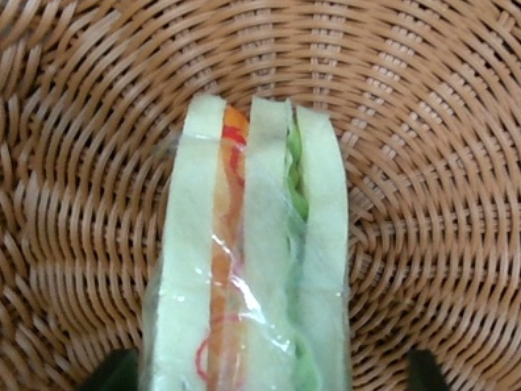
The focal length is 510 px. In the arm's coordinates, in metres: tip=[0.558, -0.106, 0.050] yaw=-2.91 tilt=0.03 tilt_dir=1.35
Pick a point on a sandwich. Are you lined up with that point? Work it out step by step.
Sandwich: pixel (251, 325)
Where the gripper would land: (276, 362)
Gap right in the image ≈ -0.002 m
Gap up in the image ≈ 0.029 m
Image right, in the arm's axes = (cos(yaw), sin(yaw)) = (cos(-2.91), sin(-2.91)) = (-0.973, -0.230)
Image up, in the arm's axes = (-sin(yaw), cos(yaw)) = (0.230, -0.973)
Move = gap right · image right + gap up · image up = -0.002 · (-0.973, -0.230) + 0.029 · (0.230, -0.973) = (0.009, -0.028) m
Target = tip + move = (0.558, -0.106) + (0.009, -0.028) = (0.567, -0.134) m
Length of the move = √(0.009² + (-0.028)²) = 0.029 m
Lined up (within 0.02 m)? 0.029 ≥ 0.02, so no
